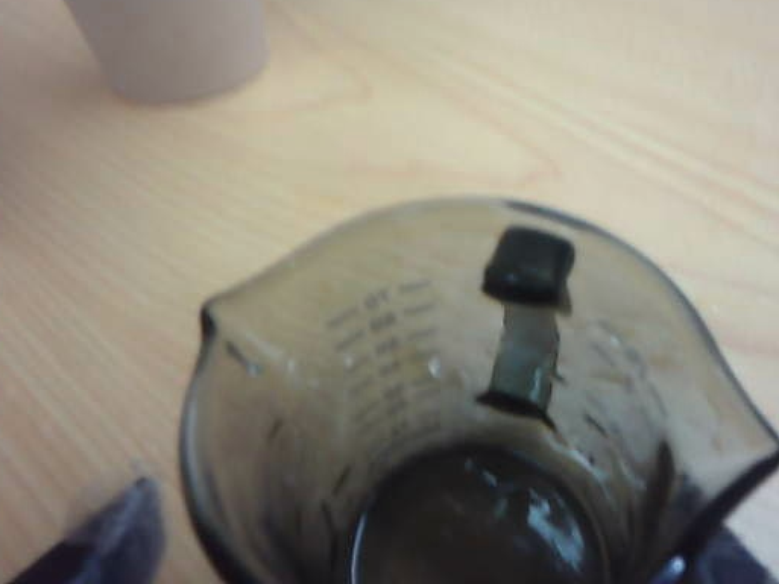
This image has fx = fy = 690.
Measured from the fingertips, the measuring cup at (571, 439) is 1.6 in away.
